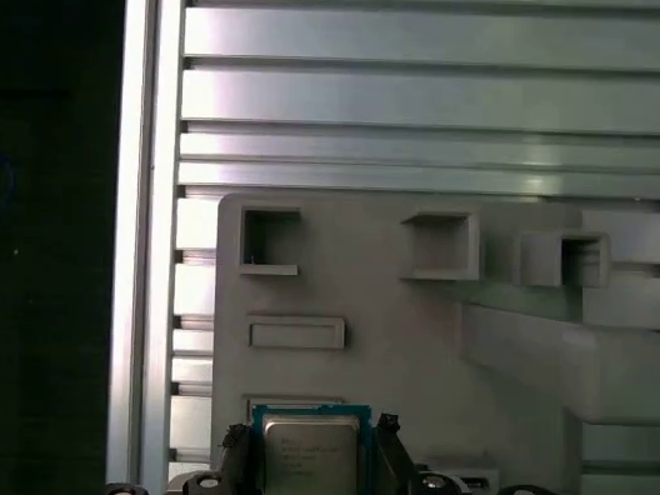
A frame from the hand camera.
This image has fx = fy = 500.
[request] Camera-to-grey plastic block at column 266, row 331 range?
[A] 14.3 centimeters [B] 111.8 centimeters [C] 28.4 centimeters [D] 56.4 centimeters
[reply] C
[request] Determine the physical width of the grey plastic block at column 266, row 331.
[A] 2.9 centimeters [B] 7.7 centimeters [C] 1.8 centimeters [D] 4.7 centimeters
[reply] C
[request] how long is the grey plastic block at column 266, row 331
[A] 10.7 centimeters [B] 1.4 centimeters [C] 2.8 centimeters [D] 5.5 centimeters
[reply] D
